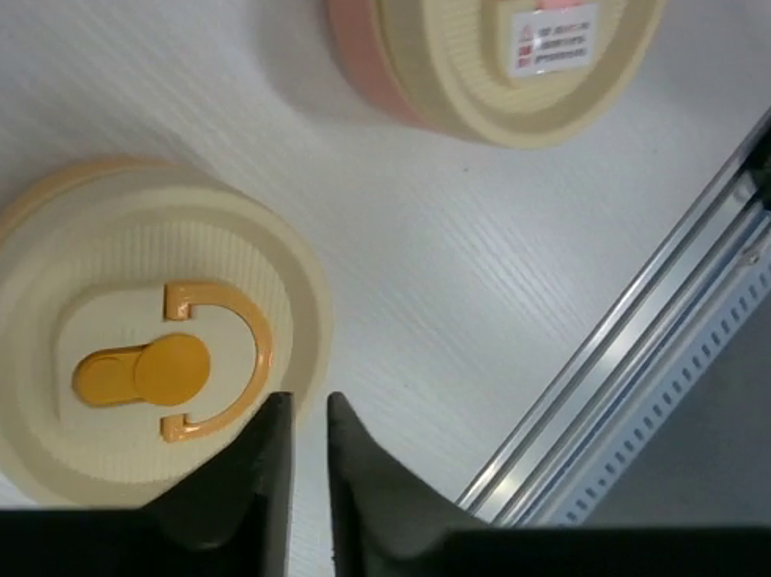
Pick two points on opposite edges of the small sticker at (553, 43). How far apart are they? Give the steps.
Real span ≈ 2.0 cm
Endpoints: (550, 10), (557, 71)
Span in pixels = √((557 − 550)² + (71 − 10)²) = 61 px
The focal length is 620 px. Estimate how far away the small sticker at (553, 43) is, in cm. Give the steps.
Depth = focal length × real span / span in pixels = 620 × 2.0 / 61 = 20.3 cm
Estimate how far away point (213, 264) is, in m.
0.189
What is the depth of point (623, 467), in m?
0.453
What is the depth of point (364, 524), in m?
0.073
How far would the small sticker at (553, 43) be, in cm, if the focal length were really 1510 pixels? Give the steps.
Depth = focal length × real span / span in pixels = 1510 × 2.0 / 61 = 49.5 cm
